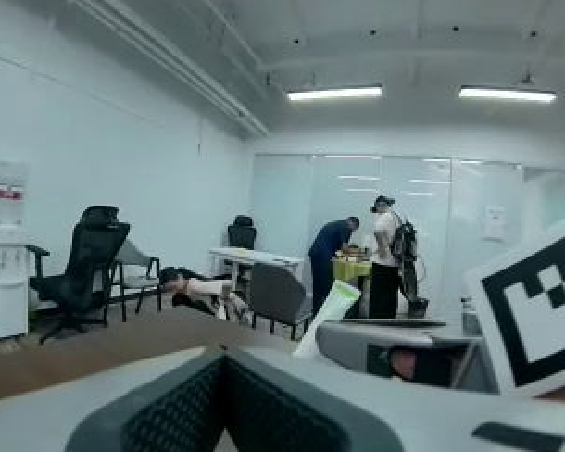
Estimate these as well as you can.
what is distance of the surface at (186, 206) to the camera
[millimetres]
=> 3891 millimetres, roughly.
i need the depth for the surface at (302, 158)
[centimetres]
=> Roughly 504.4 centimetres.
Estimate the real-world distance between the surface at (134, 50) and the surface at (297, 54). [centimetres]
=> Close to 246.1 centimetres.
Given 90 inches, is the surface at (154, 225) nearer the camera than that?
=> no
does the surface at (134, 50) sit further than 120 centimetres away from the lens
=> yes
